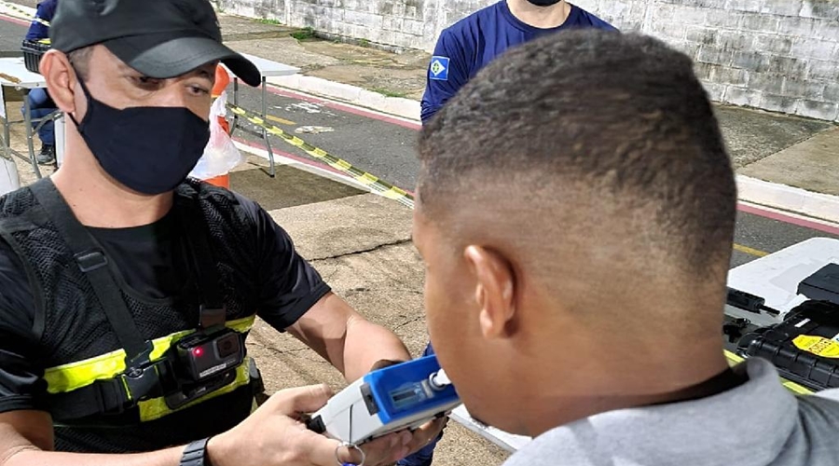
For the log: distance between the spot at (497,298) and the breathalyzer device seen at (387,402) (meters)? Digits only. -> 0.23
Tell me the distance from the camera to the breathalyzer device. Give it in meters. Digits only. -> 1.21
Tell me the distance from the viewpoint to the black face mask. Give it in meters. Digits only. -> 1.39
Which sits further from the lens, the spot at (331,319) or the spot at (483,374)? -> spot at (331,319)
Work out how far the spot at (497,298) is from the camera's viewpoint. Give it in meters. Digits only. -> 1.04
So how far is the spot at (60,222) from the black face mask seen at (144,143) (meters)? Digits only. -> 0.14
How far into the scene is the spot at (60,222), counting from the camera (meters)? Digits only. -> 1.31
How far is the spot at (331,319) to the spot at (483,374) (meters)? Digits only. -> 0.44
